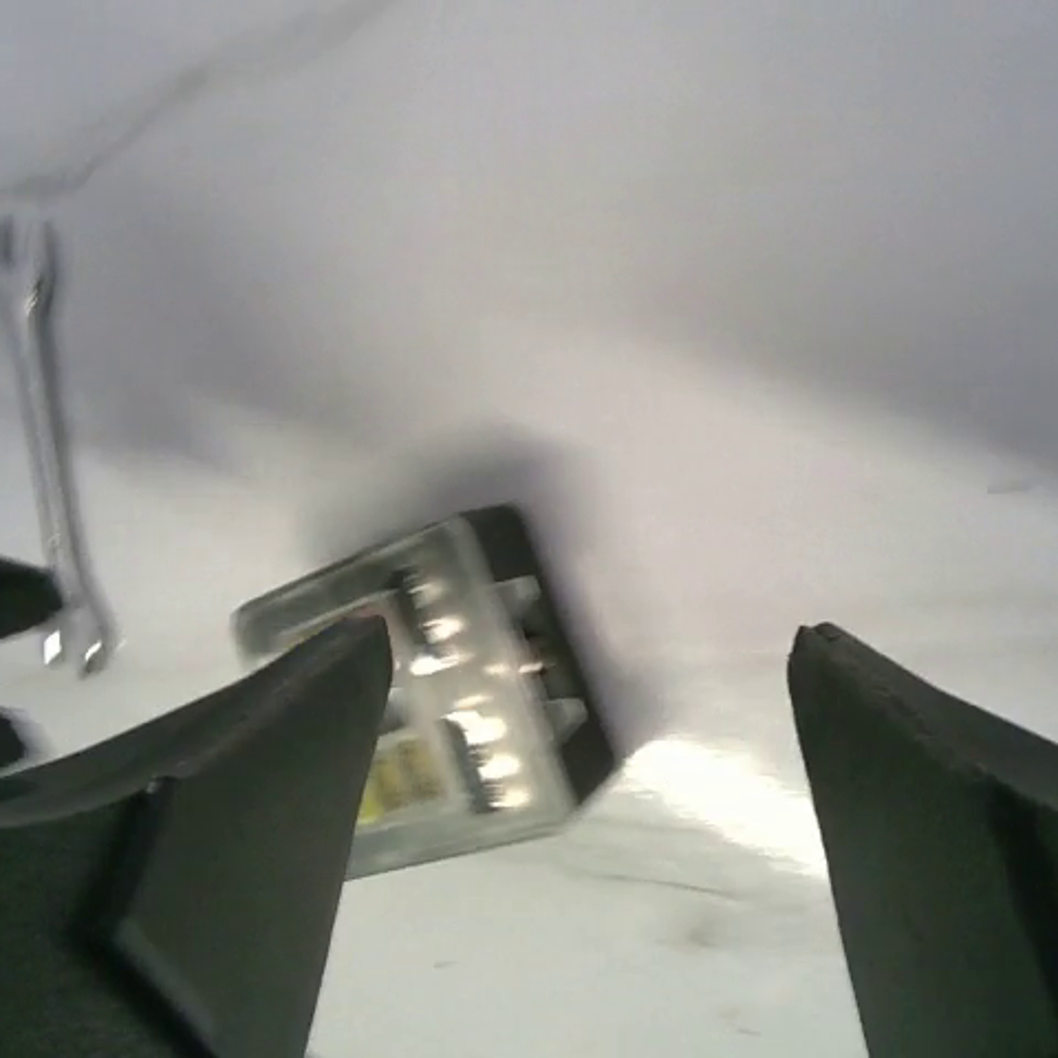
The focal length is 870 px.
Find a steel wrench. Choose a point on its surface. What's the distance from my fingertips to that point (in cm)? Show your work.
Where the fingertips would meet: pixel (572, 640), depth ≈ 14.9 cm
Steel wrench: pixel (18, 247), depth ≈ 32.2 cm
Forward = object depth − fingertip depth = 32.2 − 14.9 = 17.3 cm
Right of the fingertips ≈ -21.5 cm
Down from the fingertips ≈ -12.6 cm
Straight-line distance = √(forward² + right² + down²) = √(17.3² + (-21.5)² + (-12.6)²) = 30.3 cm
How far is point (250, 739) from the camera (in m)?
0.091
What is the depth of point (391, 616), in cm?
23.8
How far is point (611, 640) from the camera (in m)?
0.243
